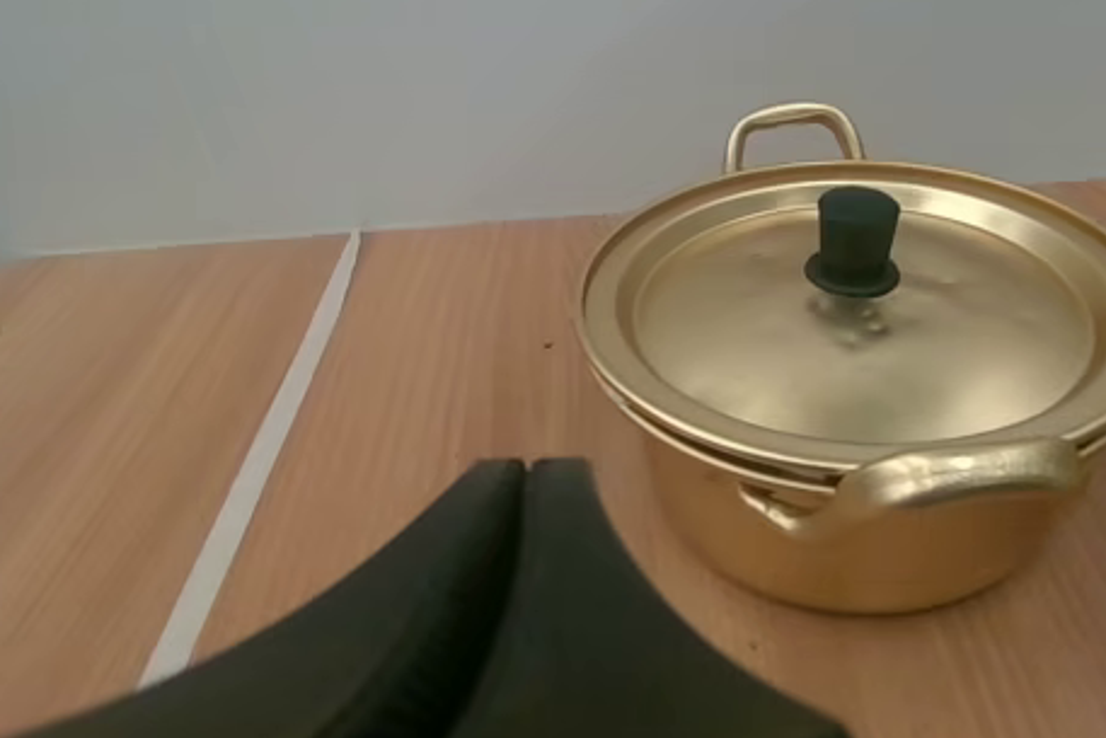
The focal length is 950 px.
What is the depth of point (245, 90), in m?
0.462
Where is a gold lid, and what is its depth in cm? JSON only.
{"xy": [1022, 327], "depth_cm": 26.8}
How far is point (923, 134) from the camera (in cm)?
48.3
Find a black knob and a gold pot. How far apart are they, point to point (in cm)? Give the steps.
Black knob: at (855, 267), depth ≈ 27.7 cm
Gold pot: at (877, 364), depth ≈ 25.4 cm
Gap across the image ≈ 2.7 cm
Depth gap = 27.7 − 25.4 = 2.3 cm
Total distance = √(gap across the image² + depth gap²) = √(2.7² + 2.3²) = 3.5 cm
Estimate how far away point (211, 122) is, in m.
0.470
